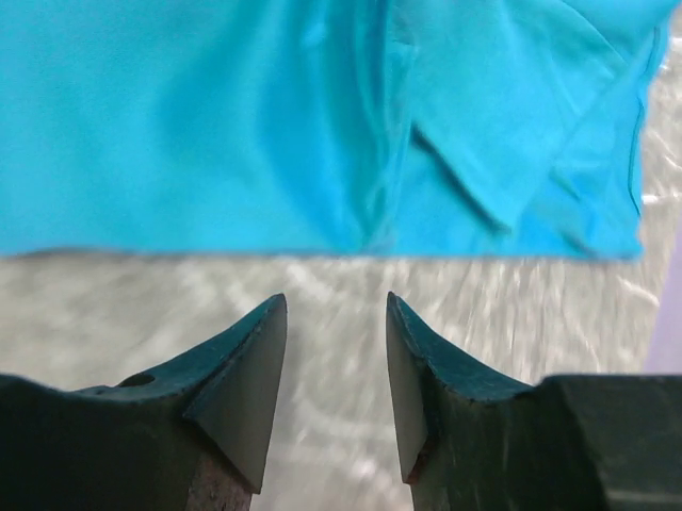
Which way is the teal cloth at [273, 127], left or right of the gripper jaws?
Left.
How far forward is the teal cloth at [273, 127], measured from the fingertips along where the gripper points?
9.0 cm.
